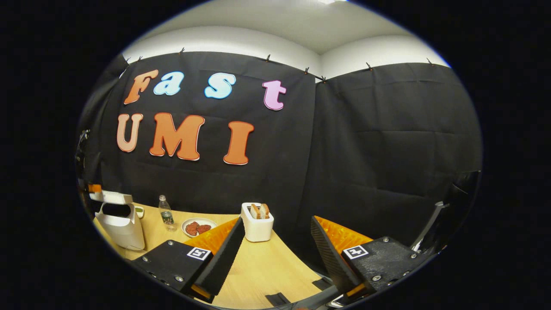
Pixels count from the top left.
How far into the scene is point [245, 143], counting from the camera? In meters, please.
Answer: Roughly 0.875 meters from the viewpoint.
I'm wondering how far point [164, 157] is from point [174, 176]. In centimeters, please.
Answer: It comes to 15.2 centimeters.
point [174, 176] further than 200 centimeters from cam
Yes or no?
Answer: No
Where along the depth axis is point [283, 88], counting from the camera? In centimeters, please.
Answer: Estimated at 97.2 centimeters.
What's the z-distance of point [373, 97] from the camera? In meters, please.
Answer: Close to 0.678 meters.
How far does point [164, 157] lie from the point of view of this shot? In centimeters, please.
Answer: 64.8 centimeters or so.
